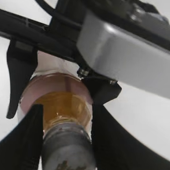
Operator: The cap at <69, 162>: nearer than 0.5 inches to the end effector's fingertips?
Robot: No.
